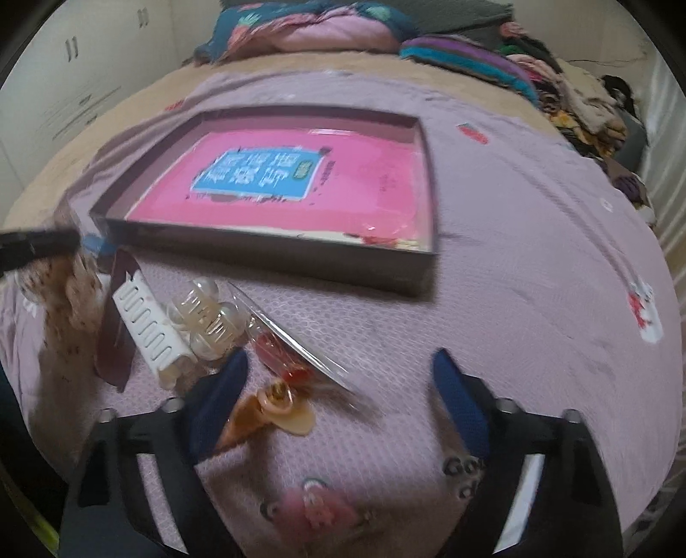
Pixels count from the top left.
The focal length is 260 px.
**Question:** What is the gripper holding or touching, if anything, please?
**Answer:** Nothing, as far as can be seen.

**Question:** Estimate the camera's range to the point at (x=140, y=338). Answer in inches. Leave out the unit.
**Answer:** 4.5

**Question:** Looking at this photo, what's the depth of the point at (x=182, y=199) in inches? Leave out the unit.
**Answer:** 8.5

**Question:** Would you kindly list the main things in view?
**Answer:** Gripper fingers, shallow box with pink inside, small clip-like items, patterned bedsheet, pillows, pile of clothes, white cupboard.

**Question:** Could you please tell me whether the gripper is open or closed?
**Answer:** It is open.

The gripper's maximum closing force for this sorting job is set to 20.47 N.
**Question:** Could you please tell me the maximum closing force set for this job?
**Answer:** The maximum closing force is set to 20.47 N.

